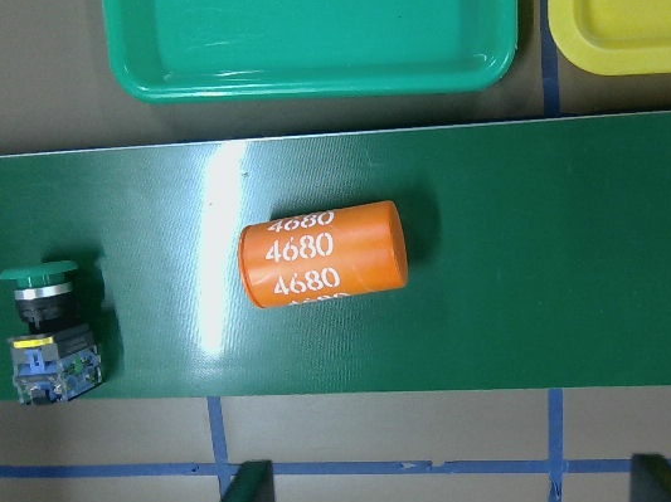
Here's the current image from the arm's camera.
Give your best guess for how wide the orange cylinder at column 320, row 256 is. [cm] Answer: I'd estimate 4.5 cm.
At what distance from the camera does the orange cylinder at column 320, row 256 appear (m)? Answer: Depth: 0.292 m.
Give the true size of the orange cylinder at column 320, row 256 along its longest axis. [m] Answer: Approximately 0.087 m.
